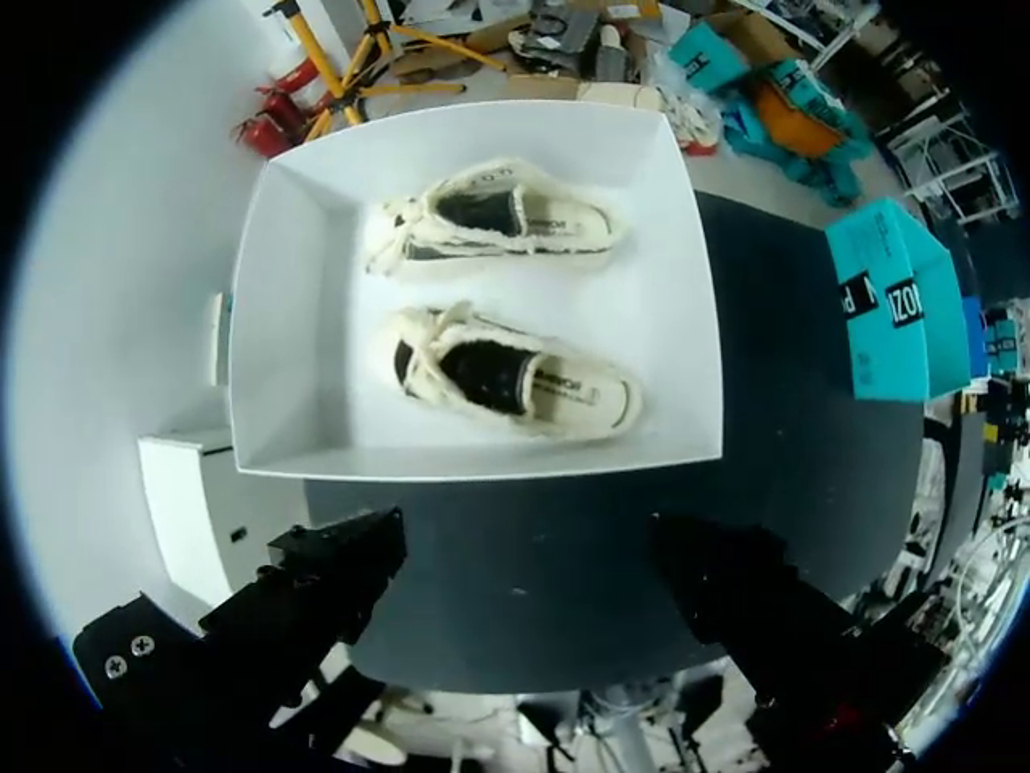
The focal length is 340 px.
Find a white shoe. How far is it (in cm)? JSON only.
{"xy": [462, 363], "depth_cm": 27.7}
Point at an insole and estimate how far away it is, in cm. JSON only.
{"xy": [573, 395], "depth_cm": 31.7}
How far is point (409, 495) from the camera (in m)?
0.344
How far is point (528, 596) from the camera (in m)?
0.347
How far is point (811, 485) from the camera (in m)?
0.350
